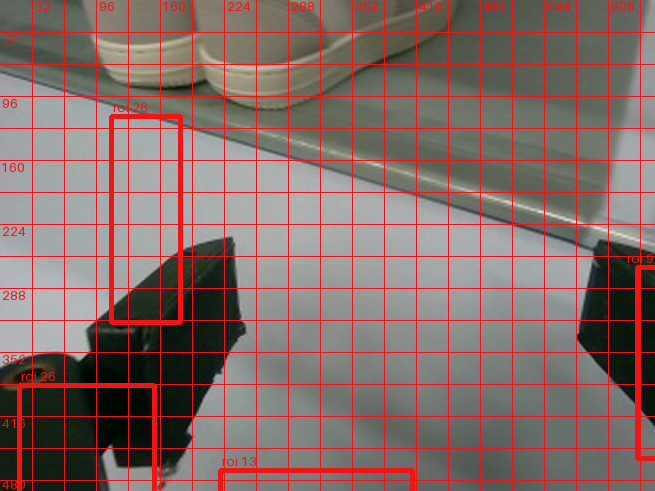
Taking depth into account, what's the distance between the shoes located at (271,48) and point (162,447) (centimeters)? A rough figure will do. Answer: 16 cm
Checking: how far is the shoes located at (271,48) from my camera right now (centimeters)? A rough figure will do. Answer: 19 cm
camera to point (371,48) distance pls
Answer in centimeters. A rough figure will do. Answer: 22 cm
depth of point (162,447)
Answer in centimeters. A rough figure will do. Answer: 7 cm
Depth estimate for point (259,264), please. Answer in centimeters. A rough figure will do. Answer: 16 cm
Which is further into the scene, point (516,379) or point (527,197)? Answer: point (527,197)
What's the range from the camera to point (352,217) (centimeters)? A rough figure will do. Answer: 17 cm
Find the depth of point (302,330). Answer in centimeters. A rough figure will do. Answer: 14 cm
